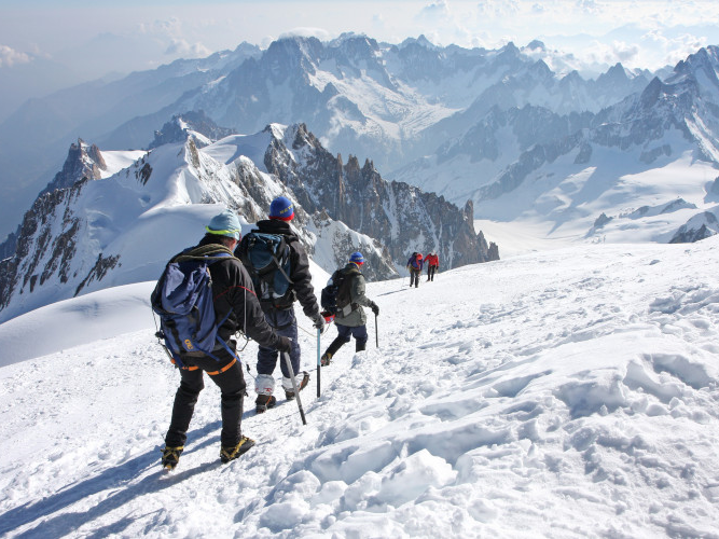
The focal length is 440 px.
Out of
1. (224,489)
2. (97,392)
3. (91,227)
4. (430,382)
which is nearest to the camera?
(224,489)

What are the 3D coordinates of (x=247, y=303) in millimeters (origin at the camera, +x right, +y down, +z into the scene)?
(-1199, 366, 4763)

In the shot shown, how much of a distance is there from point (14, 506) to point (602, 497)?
5.85 meters

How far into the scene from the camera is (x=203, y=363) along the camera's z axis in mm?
4721

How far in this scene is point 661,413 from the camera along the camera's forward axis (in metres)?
3.49

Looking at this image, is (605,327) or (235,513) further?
(605,327)

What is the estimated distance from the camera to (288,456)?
4766 millimetres

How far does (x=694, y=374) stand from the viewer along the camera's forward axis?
12.5 ft

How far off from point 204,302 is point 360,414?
2200mm

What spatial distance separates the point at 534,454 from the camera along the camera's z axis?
3.38 meters

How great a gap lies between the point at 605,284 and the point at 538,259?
1565cm

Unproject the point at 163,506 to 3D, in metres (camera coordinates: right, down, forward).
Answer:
(-1.95, 2.35, 4.43)

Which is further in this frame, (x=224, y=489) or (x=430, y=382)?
(x=430, y=382)

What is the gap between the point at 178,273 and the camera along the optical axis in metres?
4.31

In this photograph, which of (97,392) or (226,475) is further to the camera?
(97,392)

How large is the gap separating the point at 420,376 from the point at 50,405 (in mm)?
6939

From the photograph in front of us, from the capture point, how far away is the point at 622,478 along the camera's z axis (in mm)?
2992

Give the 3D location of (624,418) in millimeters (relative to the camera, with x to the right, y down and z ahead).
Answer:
(2078, 1172, 3455)

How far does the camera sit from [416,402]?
5.03m

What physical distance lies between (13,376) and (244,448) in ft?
26.5

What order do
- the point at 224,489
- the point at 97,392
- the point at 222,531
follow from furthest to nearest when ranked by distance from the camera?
the point at 97,392 > the point at 224,489 > the point at 222,531

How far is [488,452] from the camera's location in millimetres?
3510

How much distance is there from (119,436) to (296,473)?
3843 mm
